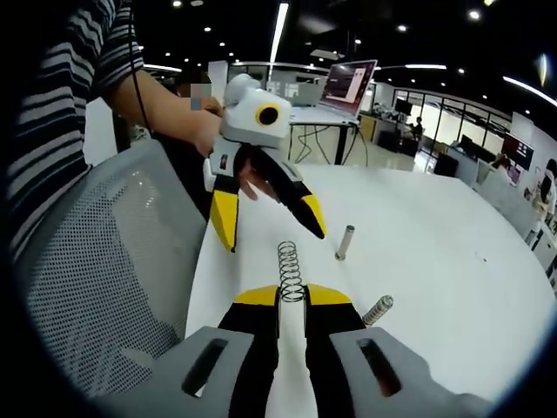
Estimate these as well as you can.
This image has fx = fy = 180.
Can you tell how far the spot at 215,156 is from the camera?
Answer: About 17.5 centimeters.
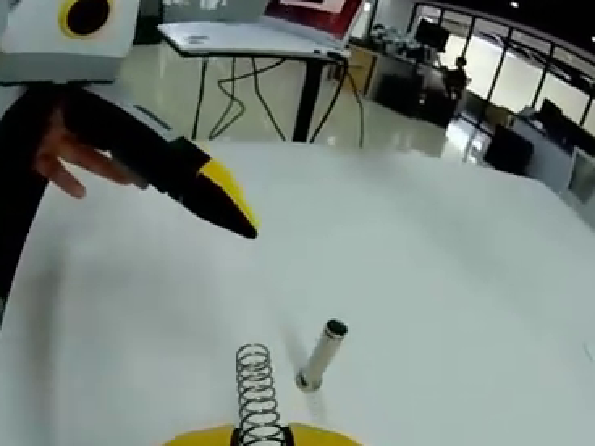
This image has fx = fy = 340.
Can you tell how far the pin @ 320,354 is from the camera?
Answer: About 17.7 centimeters.
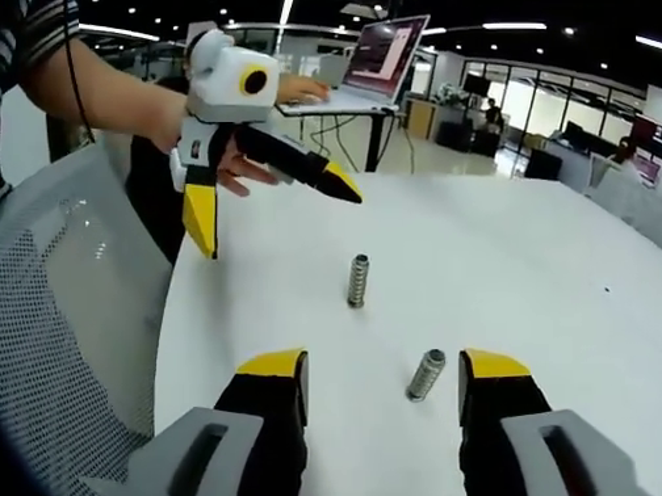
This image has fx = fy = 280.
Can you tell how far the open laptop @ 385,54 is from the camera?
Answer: About 58.5 centimeters.
